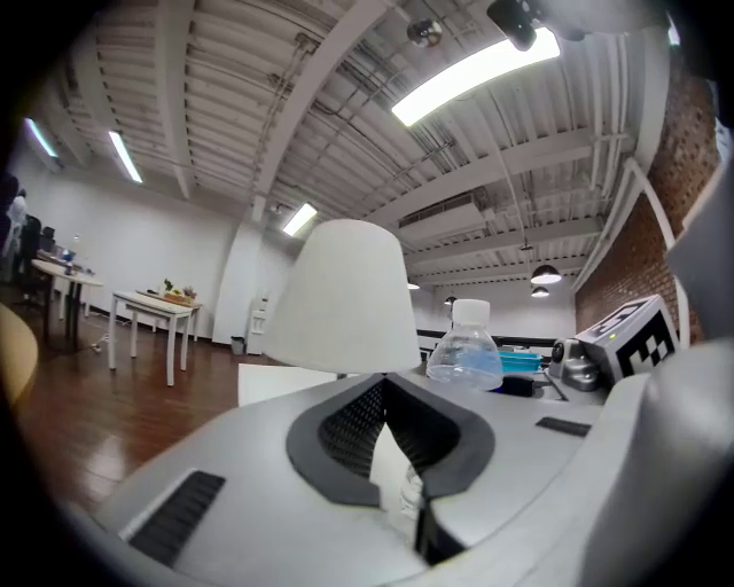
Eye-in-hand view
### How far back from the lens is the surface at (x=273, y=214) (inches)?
126in.

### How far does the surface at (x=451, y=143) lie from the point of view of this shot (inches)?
58in.

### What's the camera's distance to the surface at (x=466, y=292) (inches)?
204in.

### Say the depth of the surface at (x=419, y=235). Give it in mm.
2984mm.

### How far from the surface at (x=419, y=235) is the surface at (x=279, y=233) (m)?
2.88m.

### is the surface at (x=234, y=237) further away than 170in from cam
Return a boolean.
False

